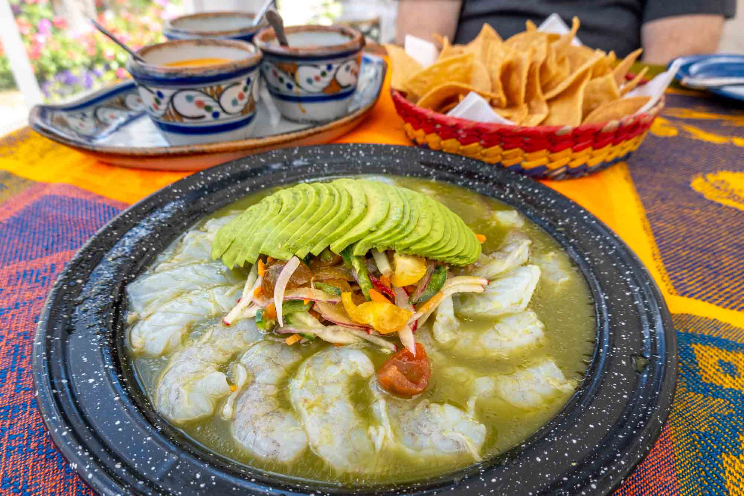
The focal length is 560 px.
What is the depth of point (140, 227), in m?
0.321
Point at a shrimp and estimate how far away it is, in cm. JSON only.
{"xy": [334, 407], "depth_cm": 25.7}
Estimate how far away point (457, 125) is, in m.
0.386
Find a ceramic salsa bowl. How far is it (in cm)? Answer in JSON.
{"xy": [198, 89], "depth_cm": 38.9}
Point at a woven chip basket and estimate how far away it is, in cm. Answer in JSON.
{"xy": [529, 141], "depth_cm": 37.9}
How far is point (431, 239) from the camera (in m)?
0.288
